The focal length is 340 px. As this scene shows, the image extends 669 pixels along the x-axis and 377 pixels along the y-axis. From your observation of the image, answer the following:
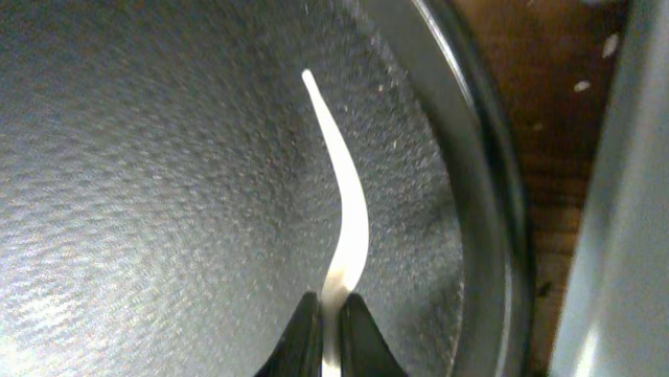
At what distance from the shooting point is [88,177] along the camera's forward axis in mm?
121

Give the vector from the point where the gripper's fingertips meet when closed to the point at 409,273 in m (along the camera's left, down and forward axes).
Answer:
(-0.029, -0.003, 0.031)

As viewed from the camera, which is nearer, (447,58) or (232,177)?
(447,58)

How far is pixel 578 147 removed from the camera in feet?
0.38

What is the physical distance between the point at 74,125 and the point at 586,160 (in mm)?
177

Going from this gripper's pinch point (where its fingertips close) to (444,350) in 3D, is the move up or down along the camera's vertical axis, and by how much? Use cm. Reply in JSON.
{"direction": "down", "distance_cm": 2.9}

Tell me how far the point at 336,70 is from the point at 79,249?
4.56 inches

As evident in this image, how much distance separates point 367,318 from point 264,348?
7.9 cm

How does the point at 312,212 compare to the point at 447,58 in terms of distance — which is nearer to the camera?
the point at 447,58

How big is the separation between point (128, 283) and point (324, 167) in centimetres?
8.9

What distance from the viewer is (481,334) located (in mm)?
125

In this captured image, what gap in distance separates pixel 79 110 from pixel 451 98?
4.86 inches

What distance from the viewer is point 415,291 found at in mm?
128

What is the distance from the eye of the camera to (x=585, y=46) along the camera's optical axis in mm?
108

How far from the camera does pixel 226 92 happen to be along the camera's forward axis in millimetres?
113

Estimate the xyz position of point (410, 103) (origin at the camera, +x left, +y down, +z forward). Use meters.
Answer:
(-0.026, -0.028, 0.111)

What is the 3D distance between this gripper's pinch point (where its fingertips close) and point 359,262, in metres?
0.03

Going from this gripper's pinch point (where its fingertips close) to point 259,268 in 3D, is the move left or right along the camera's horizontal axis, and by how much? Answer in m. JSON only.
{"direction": "left", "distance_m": 0.027}

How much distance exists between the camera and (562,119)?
11.3 cm

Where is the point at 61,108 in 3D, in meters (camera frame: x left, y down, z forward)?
(0.093, -0.027, 0.115)

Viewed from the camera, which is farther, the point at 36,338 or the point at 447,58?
the point at 36,338

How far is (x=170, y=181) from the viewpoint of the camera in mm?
121

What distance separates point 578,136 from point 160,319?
16.9 centimetres

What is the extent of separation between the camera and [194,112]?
11.5cm

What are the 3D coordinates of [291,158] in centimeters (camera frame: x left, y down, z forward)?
(1.4, -1.0, 11.8)
